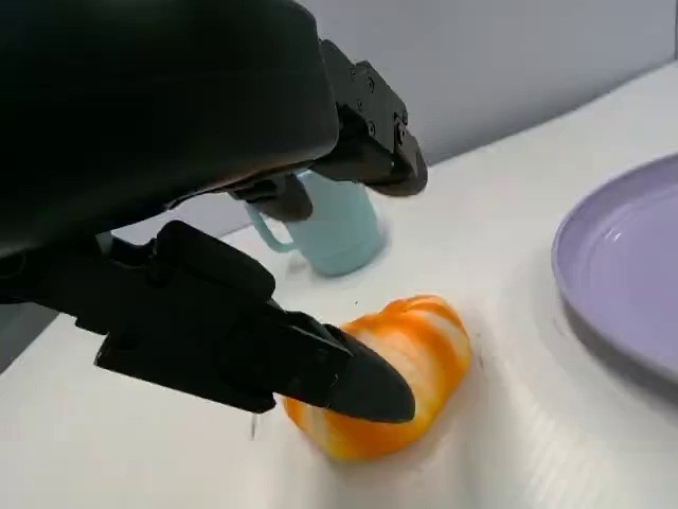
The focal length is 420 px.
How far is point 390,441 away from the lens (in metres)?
0.19

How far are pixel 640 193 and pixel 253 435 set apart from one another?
0.935 feet

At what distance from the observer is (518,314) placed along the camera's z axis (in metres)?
0.24

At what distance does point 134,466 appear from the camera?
0.896 feet

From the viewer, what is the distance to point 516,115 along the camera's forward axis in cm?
47.8

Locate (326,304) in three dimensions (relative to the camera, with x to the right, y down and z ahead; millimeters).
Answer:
(-14, 39, 333)

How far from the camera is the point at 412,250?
1.140 ft

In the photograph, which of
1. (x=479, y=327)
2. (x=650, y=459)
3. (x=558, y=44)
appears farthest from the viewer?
(x=558, y=44)

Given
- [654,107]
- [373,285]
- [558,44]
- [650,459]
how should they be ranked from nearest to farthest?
1. [650,459]
2. [373,285]
3. [654,107]
4. [558,44]

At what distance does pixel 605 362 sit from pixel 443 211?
20.7 centimetres

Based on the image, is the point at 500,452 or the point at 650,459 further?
the point at 500,452

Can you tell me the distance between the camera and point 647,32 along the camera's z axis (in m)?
0.44

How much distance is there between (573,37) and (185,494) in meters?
0.54

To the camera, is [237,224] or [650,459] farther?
[237,224]

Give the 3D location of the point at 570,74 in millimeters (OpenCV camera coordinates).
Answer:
(250, -201, 457)

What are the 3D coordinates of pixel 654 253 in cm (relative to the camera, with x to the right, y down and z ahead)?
(17.5, -0.1, 23.3)

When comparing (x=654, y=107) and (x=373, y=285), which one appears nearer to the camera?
(x=373, y=285)

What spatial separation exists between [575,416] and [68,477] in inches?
12.95

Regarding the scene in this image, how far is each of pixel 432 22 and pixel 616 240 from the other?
30.9 centimetres

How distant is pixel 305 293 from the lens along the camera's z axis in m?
0.36

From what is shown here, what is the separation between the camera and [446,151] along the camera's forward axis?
1.642 ft

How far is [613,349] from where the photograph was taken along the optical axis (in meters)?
0.20

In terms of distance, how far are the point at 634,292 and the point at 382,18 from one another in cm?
36.1
